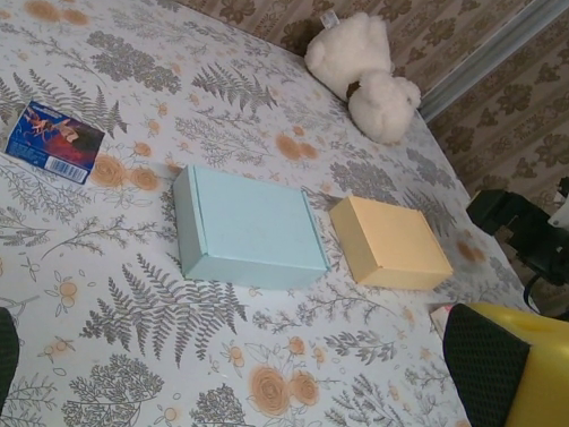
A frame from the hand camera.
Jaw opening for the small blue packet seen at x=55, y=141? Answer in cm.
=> roughly 7.2 cm
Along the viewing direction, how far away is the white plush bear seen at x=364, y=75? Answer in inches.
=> roughly 29.3 in
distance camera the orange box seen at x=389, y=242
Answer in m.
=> roughly 0.544 m
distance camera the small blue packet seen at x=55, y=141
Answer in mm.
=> roughly 389 mm
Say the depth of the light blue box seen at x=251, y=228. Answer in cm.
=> roughly 43.2 cm
